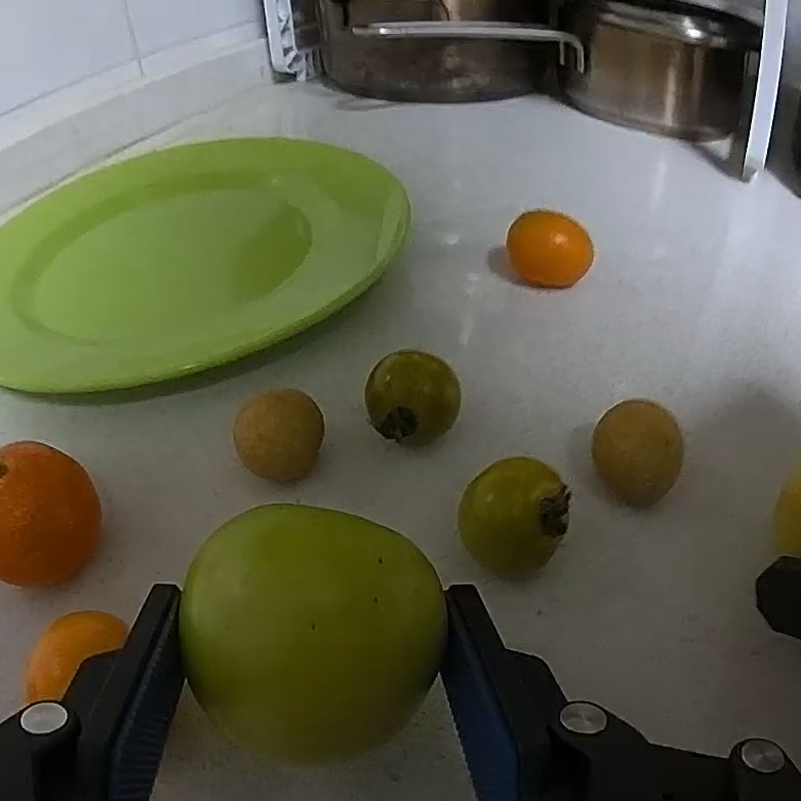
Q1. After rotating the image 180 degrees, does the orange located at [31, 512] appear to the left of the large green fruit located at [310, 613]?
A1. No

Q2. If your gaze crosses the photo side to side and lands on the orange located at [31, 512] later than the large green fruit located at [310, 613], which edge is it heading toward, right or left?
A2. Left

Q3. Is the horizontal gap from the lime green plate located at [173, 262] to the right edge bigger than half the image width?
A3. Yes

